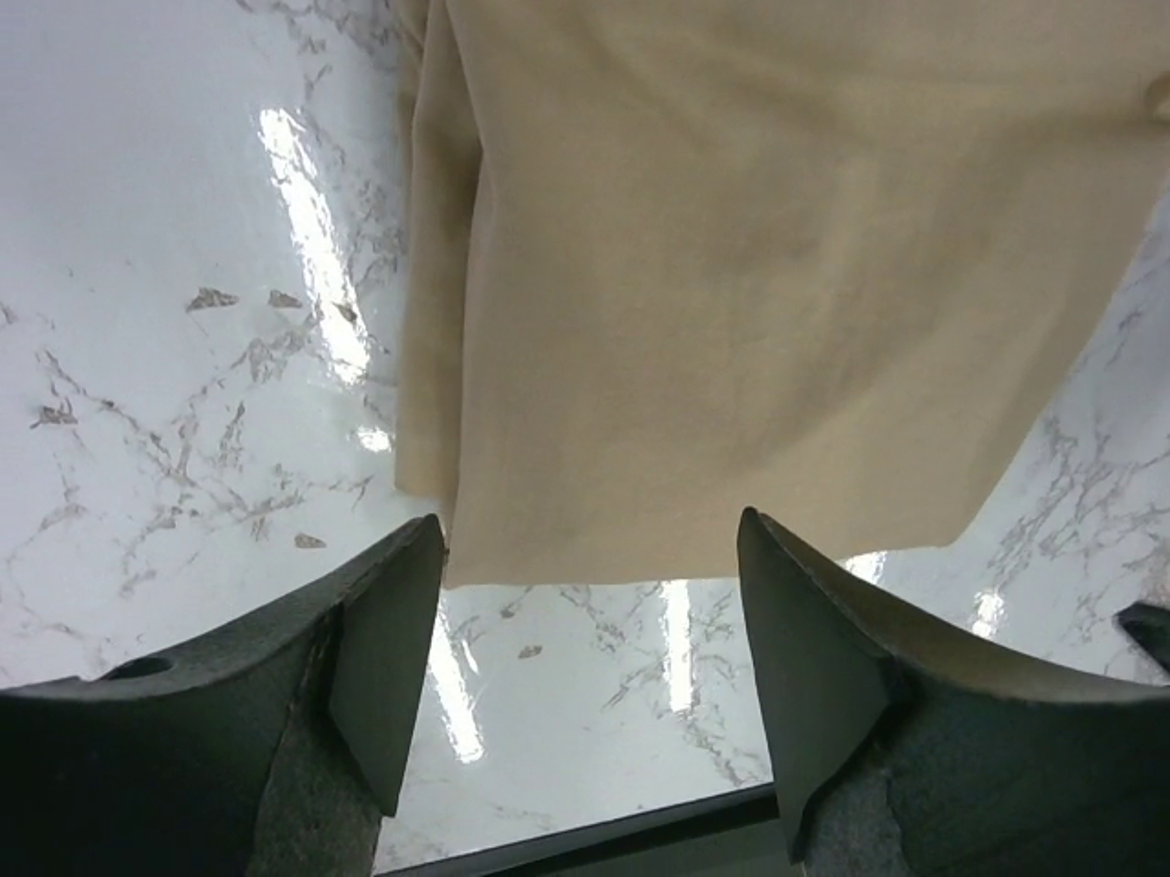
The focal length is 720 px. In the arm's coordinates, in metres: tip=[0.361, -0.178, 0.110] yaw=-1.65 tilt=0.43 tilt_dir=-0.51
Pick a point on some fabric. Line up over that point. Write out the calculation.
Fabric: pixel (781, 256)
Going straight down, the gripper lands at: (547, 402)
Error right in the image ≈ 0.070 m
Error up in the image ≈ 0.037 m
Image right, in the arm's axes = (cos(yaw), sin(yaw)) = (cos(-1.65), sin(-1.65)) = (-0.079, -0.997)
Image up, in the arm's axes = (-sin(yaw), cos(yaw)) = (0.997, -0.079)
Move = error right × image right + error up × image up = 0.070 × (-0.079, -0.997) + 0.037 × (0.997, -0.079) = (0.031, -0.073) m
Target = tip + move = (0.361, -0.178) + (0.031, -0.073) = (0.392, -0.251) m
Distance to move = √(0.031² + (-0.073)²) = 0.079 m
Lined up before the move (within 0.02 m)? 0.079 ≥ 0.02, so no
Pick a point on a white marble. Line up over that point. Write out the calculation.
White marble: pixel (202, 232)
Going straight down, the gripper lands at: (547, 402)
Error right in the image ≈ -0.091 m
Error up in the image ≈ 0.046 m
Image right, in the arm's axes = (cos(yaw), sin(yaw)) = (cos(-1.65), sin(-1.65)) = (-0.079, -0.997)
Image up, in the arm's axes = (-sin(yaw), cos(yaw)) = (0.997, -0.079)
Move = error right × image right + error up × image up = -0.091 × (-0.079, -0.997) + 0.046 × (0.997, -0.079) = (0.053, 0.087) m
Target = tip + move = (0.361, -0.178) + (0.053, 0.087) = (0.414, -0.091) m
Distance to move = √(0.053² + 0.087²) = 0.102 m
Lined up before the move (within 0.02 m)? 0.102 ≥ 0.02, so no
